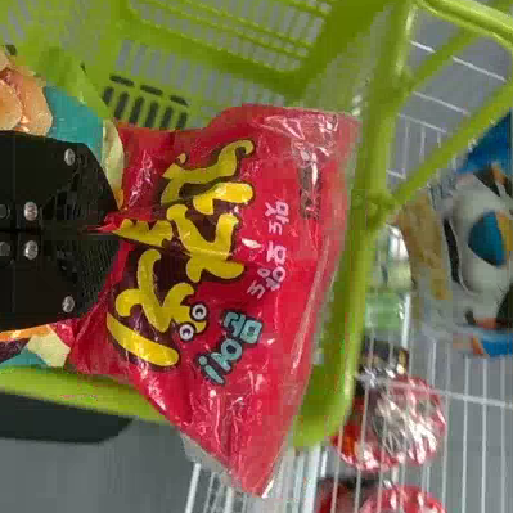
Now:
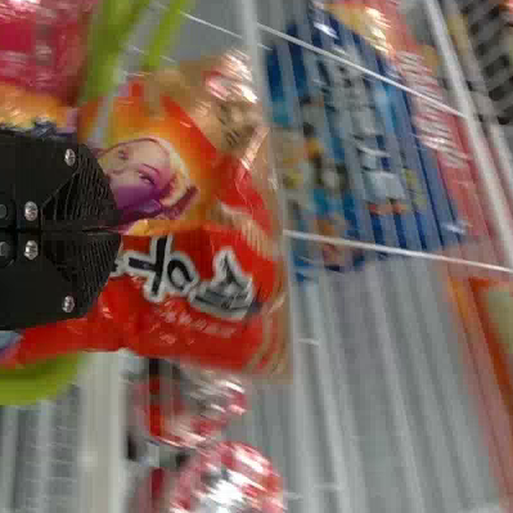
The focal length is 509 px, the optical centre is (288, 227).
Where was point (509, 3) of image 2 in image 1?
out of view
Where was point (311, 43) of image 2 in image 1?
out of view
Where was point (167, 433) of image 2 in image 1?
[352, 454]
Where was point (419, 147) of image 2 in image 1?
out of view
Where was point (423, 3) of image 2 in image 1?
out of view
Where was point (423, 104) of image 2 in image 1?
out of view
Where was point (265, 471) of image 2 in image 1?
out of view
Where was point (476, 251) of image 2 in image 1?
out of view
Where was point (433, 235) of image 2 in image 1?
out of view
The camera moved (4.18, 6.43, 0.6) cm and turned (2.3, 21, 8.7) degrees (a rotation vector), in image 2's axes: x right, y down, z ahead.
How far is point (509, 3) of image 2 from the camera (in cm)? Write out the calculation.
In image 1: out of view, so can't triangulate
Depth by eye: about 121.5 cm
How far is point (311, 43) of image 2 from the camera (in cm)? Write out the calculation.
In image 1: out of view, so can't triangulate
Depth by eye: about 49.0 cm
